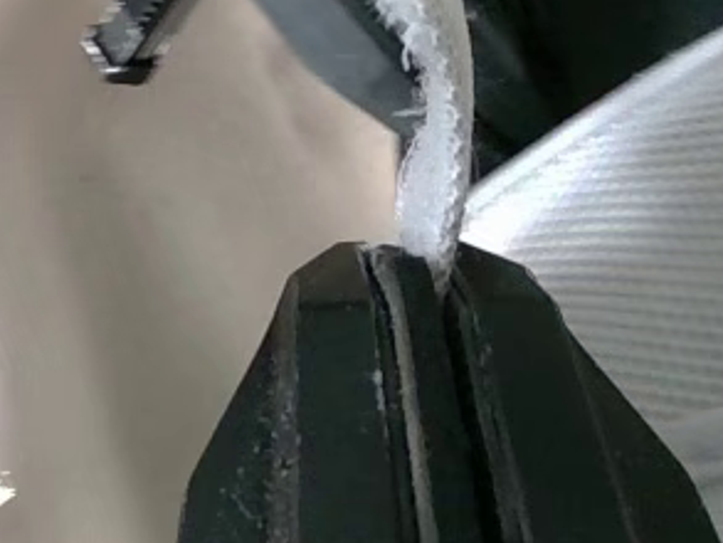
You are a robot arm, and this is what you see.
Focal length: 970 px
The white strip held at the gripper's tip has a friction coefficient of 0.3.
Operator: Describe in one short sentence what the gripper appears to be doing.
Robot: The gripper appears to be pinching or pulling a white, fuzzy-edged strip.
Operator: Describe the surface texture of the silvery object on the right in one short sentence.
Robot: It has a pattern of fine, roughly parallel ridges.
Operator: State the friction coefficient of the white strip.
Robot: 0.3
Operator: Tell me if pixel (33, 415) is beyond 12 centimetres from the camera. Return a boolean.
Robot: True
Operator: What's the distance to the white strap at (435, 109) from the camera position?
Robot: 10.0 centimetres.
Operator: Depth-wise, pixel (608, 467) or pixel (245, 211): which comes first?
Robot: Pixel (608, 467).
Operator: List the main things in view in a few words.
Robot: Dark gripper jaws, white frayed strip, ridged silvery object, beige surface, dark items
Operator: camera to pixel (393, 104) distance pls
Robot: 12.7 centimetres.
